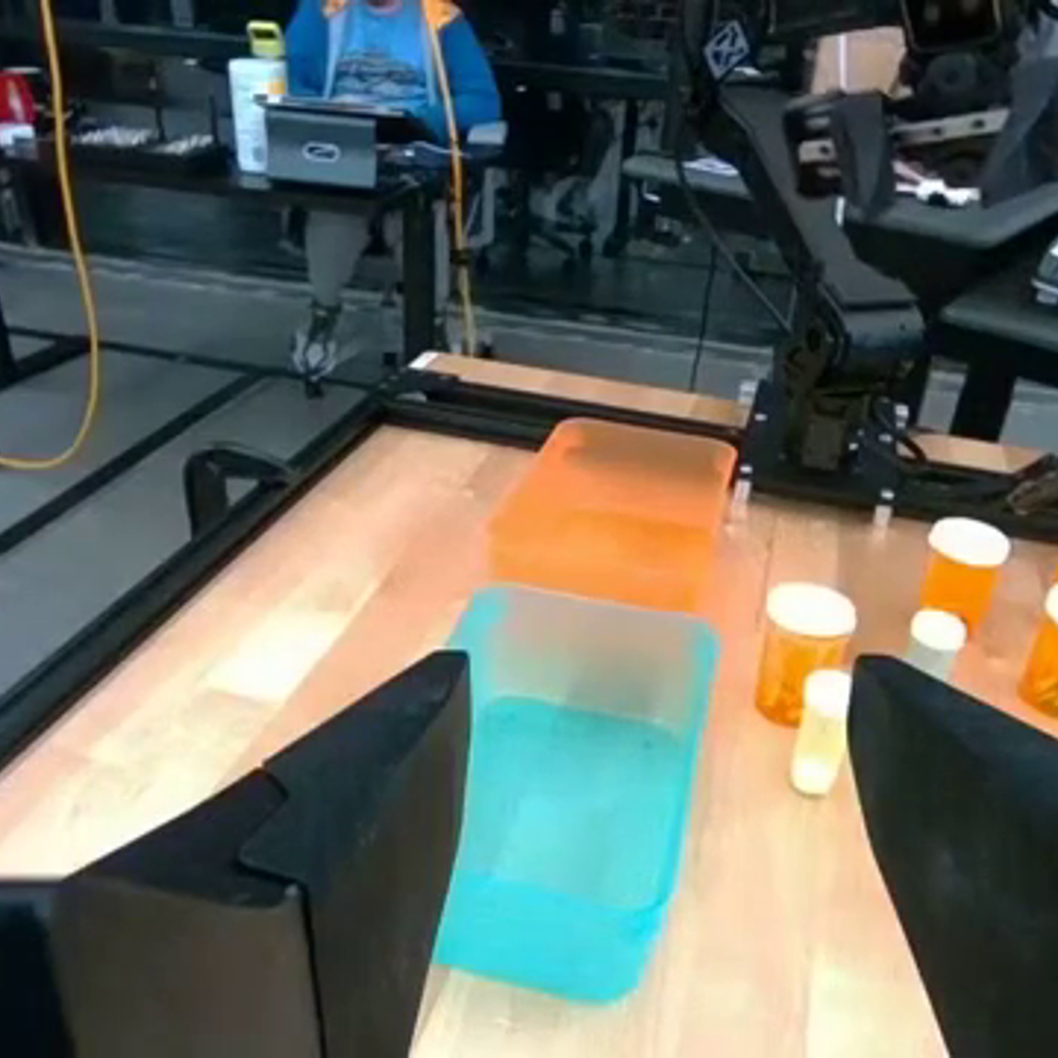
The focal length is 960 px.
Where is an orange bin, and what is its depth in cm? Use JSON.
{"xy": [609, 518], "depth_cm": 58.2}
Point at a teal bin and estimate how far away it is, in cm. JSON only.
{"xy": [589, 671], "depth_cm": 51.1}
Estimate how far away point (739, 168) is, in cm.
76.9
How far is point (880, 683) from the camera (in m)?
0.097
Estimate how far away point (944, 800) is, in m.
0.081
